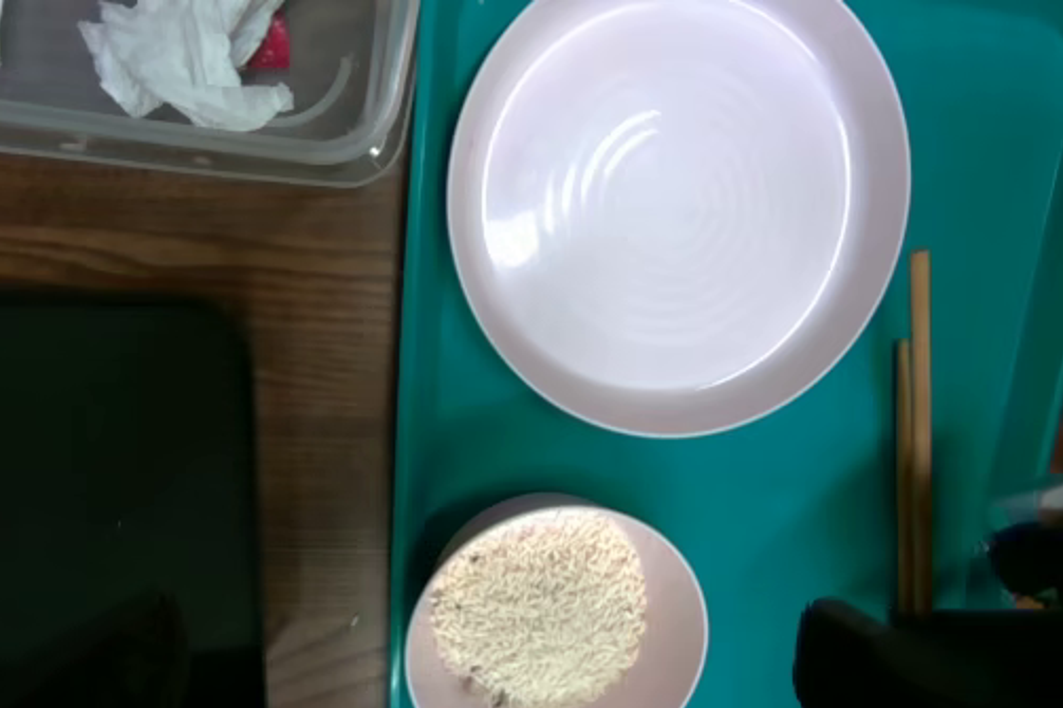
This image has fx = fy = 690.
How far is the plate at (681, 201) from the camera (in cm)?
28.3
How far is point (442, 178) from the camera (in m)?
0.266
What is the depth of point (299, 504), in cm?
28.9
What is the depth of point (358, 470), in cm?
28.9
